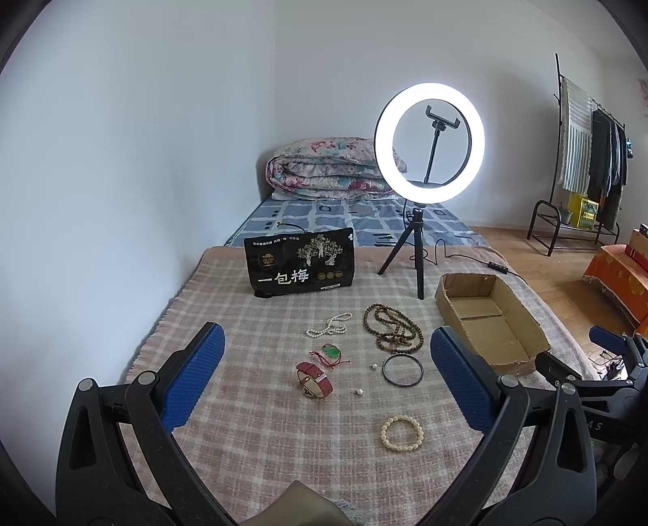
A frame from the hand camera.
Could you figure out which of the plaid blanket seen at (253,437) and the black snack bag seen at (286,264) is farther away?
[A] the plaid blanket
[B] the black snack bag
B
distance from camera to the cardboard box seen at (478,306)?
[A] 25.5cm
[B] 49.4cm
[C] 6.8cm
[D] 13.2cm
B
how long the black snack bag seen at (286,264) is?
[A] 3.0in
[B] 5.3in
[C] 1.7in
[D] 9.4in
D
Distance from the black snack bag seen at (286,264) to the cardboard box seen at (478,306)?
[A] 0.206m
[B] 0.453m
B
